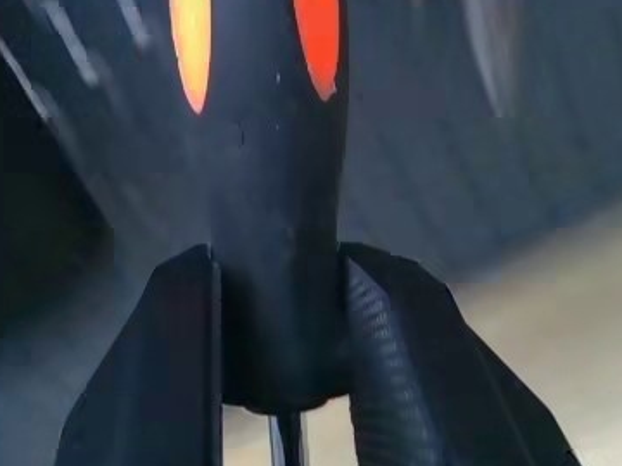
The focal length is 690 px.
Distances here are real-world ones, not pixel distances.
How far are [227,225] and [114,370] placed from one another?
25mm

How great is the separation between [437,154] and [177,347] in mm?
235

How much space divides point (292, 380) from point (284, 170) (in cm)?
2.6

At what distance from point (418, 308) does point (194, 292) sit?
2.5cm

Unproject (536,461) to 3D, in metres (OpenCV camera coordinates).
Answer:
(0.020, 0.021, 0.066)

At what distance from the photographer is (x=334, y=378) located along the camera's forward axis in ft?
0.287

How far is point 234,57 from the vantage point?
0.274 ft

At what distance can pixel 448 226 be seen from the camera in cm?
31.5

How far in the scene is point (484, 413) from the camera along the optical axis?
0.067 metres

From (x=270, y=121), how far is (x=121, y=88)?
0.576 feet

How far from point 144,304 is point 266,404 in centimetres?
2.2

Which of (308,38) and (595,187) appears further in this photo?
(595,187)

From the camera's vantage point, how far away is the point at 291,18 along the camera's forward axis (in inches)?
3.27

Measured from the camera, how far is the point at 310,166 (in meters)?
0.086

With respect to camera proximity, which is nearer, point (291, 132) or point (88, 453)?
point (88, 453)

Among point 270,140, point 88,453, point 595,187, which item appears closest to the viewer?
point 88,453

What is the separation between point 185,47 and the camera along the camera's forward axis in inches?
3.51

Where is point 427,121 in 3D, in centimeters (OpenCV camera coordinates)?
(4.6, -4.5, 28.0)

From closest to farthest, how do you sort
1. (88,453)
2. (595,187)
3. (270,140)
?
(88,453) < (270,140) < (595,187)

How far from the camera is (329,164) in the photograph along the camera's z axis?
88mm

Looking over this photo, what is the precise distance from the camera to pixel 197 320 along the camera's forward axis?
73 millimetres

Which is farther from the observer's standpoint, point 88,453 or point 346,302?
point 346,302

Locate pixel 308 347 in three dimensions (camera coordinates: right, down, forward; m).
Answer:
(0.000, 0.014, 0.086)
